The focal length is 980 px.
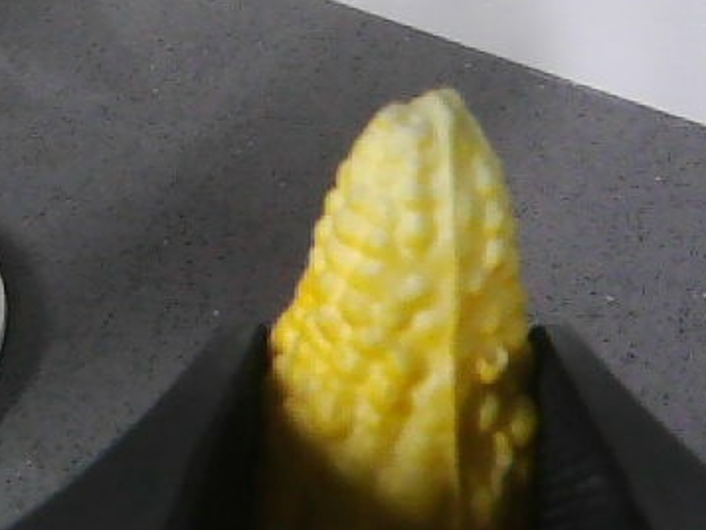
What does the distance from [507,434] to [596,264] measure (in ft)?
1.537

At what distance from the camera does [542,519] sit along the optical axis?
0.111m

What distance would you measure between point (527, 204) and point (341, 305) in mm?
501

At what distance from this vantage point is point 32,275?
64.9cm

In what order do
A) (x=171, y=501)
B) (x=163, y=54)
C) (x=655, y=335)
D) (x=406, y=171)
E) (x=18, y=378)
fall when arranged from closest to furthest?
(x=171, y=501) < (x=406, y=171) < (x=655, y=335) < (x=18, y=378) < (x=163, y=54)

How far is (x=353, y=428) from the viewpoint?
0.345 feet

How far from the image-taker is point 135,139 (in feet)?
2.301

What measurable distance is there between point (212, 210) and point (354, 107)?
0.120 meters

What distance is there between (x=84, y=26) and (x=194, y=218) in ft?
0.793

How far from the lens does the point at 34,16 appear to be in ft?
2.656

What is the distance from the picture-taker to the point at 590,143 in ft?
2.004

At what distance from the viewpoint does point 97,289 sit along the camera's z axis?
0.631m

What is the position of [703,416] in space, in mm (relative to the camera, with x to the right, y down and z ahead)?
(176, 75, 499)

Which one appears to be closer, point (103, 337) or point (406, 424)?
point (406, 424)

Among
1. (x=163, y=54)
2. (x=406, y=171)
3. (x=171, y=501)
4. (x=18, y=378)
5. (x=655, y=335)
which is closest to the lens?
(x=171, y=501)

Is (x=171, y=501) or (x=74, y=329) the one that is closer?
(x=171, y=501)

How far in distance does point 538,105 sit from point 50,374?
344mm

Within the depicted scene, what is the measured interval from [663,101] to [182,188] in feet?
1.043

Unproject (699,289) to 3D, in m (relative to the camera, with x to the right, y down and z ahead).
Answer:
(0.190, 0.014, 0.537)

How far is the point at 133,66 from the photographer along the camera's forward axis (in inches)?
29.45

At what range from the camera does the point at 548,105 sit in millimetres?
635

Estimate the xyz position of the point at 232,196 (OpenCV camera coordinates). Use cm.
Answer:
(-7.8, -4.4, 65.0)

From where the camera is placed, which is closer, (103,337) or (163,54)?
(103,337)
